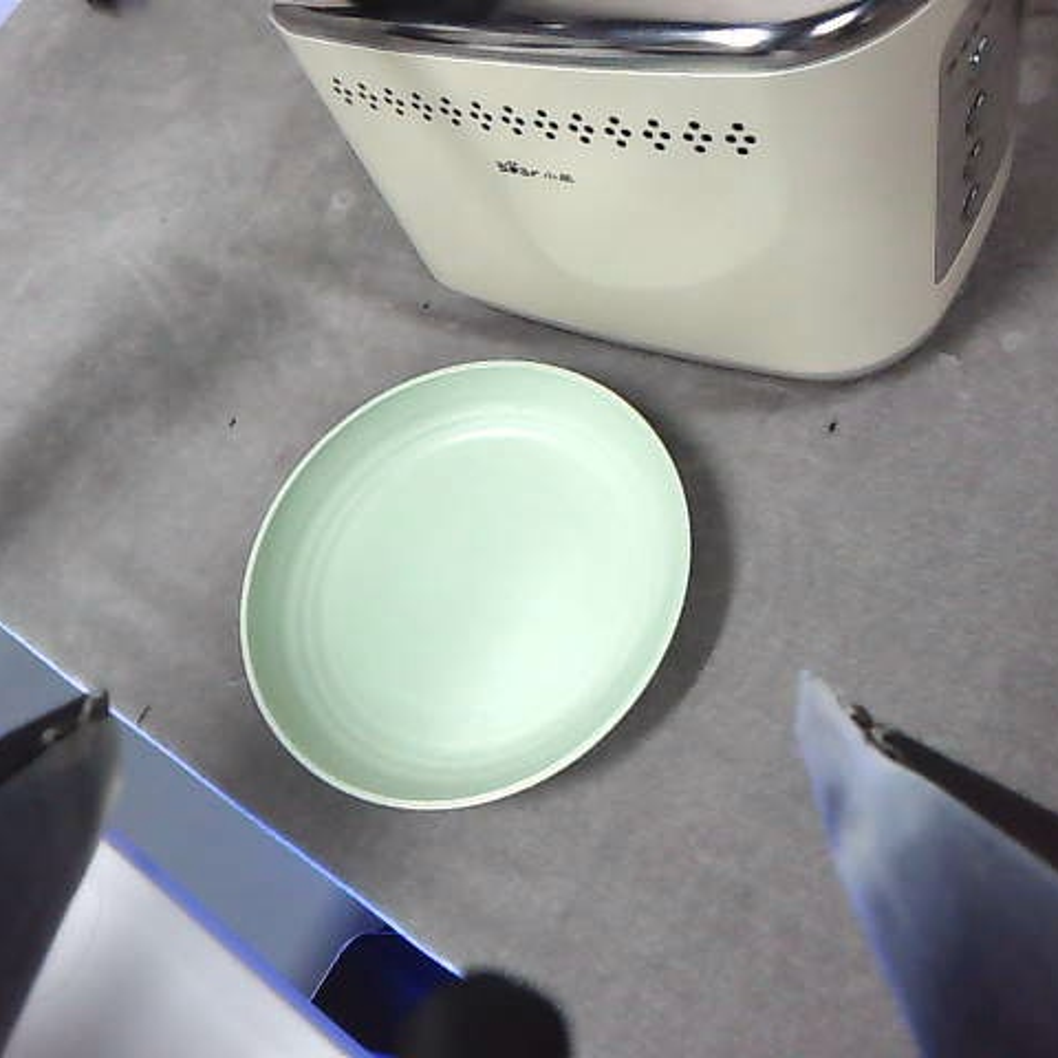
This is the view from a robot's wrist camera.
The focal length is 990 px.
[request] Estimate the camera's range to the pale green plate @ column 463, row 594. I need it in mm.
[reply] 426 mm
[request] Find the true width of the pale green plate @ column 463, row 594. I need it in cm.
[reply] 19.6 cm
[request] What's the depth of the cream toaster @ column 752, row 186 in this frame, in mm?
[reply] 310 mm
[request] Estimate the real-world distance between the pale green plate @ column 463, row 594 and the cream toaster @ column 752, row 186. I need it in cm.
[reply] 20.0 cm
